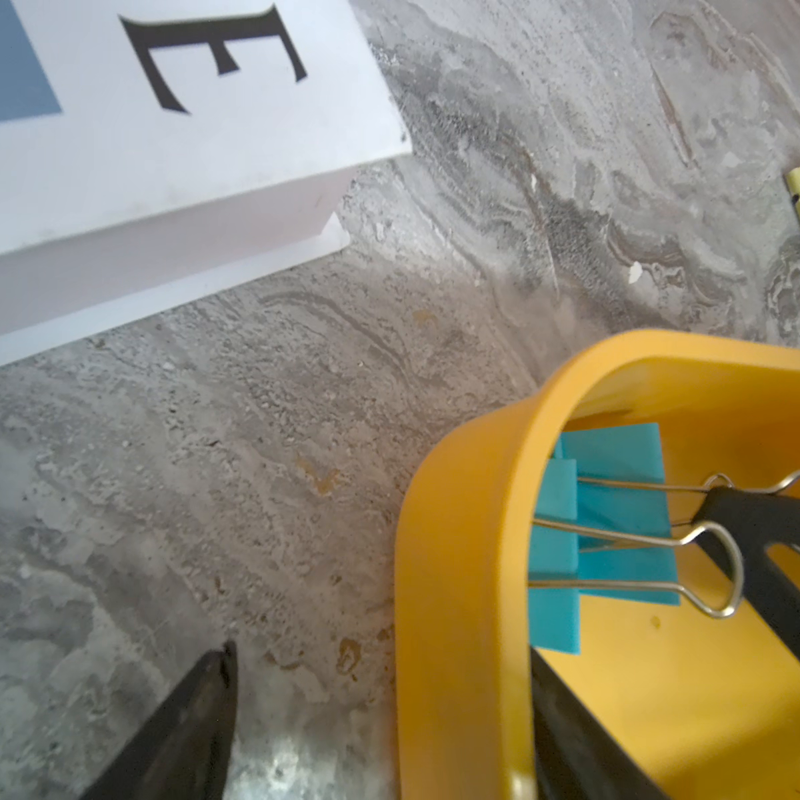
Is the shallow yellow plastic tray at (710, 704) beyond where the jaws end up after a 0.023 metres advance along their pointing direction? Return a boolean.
True
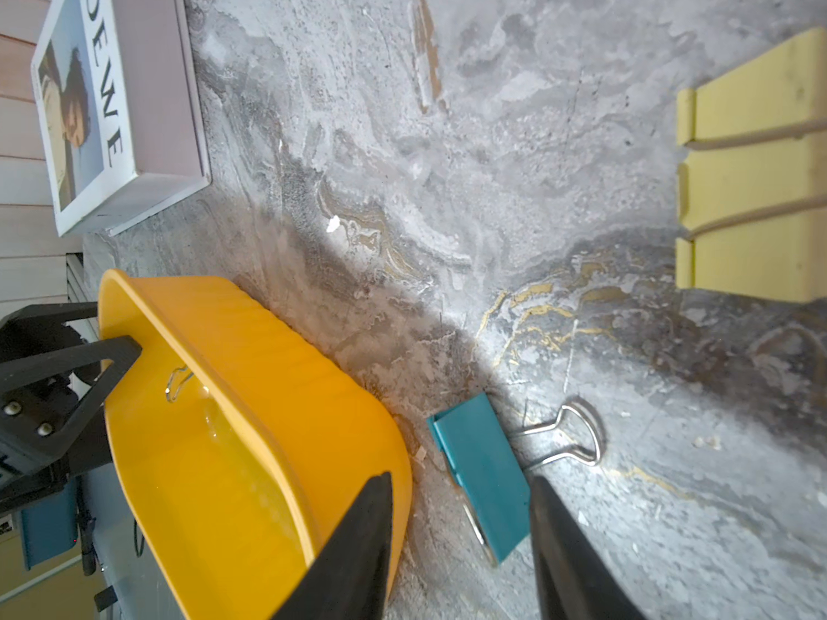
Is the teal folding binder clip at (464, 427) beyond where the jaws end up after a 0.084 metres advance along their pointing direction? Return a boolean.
False
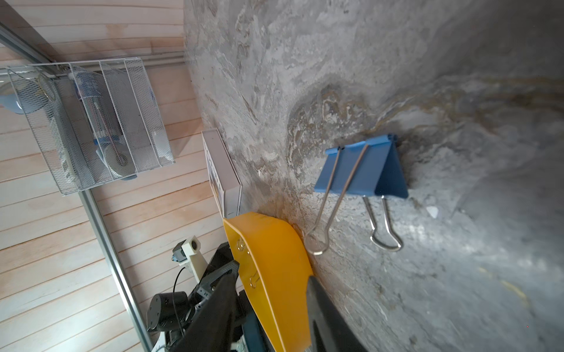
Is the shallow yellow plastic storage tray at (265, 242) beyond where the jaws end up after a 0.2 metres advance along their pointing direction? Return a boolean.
False
